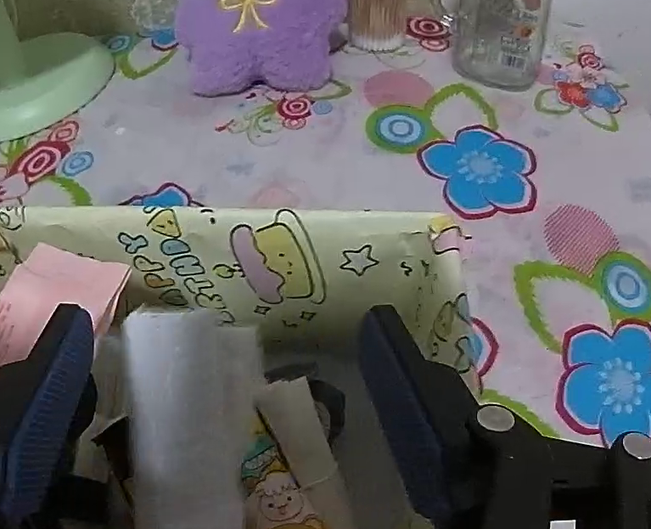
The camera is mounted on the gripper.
**Question:** Which is the more distant of the open box at pixel <448, 279> and the white soft roll at pixel <187, 458>?
**Answer:** open box

**Question:** Would you say pixel <243, 304> or the flowered bench at pixel <524, 212> is farther from the camera?
**Answer:** flowered bench at pixel <524, 212>

**Question:** Between pixel <213, 162> and pixel <161, 276>, which is at greater depth?
**Answer:** pixel <213, 162>

**Question:** How far into the scene is pixel <160, 269>, counting from the camera in metres?
**Answer:** 0.199

